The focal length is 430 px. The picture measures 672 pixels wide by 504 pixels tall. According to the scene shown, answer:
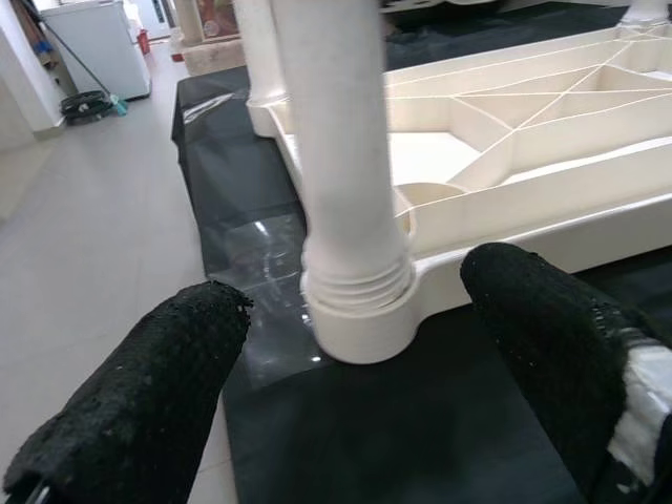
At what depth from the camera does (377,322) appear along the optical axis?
191 millimetres

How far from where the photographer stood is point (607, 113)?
28.2 centimetres

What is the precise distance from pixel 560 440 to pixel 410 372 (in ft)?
0.417

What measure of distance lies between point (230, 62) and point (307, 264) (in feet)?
3.276

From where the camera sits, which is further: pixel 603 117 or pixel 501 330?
pixel 603 117

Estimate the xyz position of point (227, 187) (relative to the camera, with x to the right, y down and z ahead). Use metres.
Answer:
(-0.099, -0.055, 0.389)

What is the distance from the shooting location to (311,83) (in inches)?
5.60

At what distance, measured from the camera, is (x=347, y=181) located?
15.9 centimetres

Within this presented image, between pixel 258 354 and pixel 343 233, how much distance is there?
8.9cm

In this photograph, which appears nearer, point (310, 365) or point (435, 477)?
point (435, 477)

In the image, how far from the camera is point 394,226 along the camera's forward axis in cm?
17.9

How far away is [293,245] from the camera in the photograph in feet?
0.990

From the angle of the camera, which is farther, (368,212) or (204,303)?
(368,212)

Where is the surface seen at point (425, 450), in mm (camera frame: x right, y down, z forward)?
(34, 79, 168)

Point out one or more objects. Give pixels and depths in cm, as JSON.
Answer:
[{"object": "round corner socket", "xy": [362, 314], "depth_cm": 18.9}]

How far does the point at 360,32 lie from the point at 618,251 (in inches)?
7.02

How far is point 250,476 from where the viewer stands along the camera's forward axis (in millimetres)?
170

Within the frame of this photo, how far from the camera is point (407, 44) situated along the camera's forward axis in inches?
29.33
